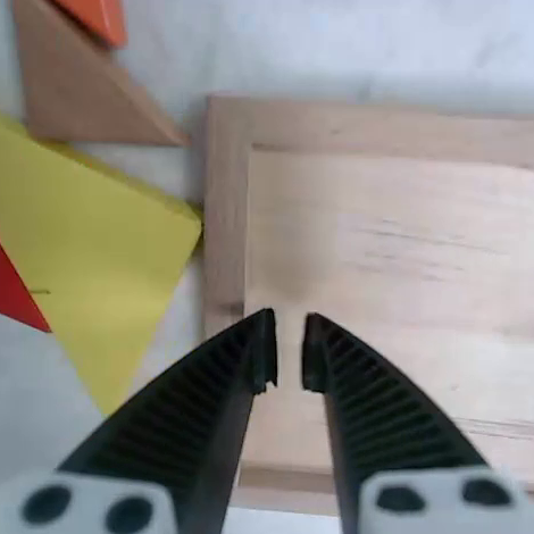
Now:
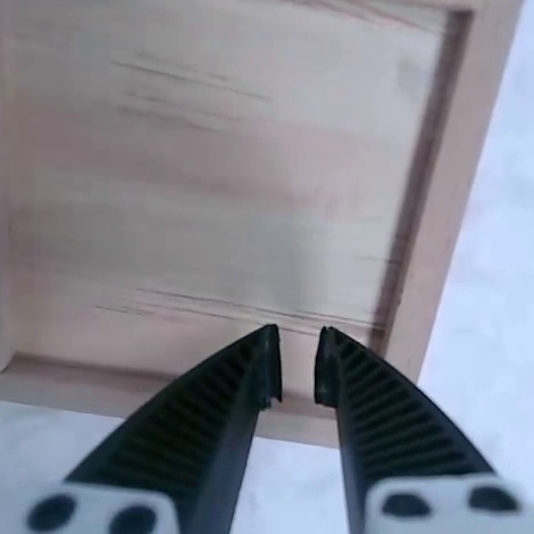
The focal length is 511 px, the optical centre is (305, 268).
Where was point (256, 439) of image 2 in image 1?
hidden
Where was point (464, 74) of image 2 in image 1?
out of view
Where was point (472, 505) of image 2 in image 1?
on the gripper
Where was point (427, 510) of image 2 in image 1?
on the gripper
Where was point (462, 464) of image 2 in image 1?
on the gripper
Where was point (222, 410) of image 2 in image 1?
on the gripper
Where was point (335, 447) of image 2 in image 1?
hidden
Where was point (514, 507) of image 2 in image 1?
on the gripper
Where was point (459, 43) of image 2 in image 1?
out of view
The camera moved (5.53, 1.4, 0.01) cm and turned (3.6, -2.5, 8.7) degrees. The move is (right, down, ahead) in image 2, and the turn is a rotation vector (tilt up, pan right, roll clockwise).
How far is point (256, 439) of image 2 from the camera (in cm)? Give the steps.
Same point in image 1: hidden, so can't triangulate
Depth ~ 15.3 cm
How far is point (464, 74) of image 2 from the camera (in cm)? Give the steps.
Same point in image 1: out of view, so can't triangulate
Depth ~ 11.5 cm
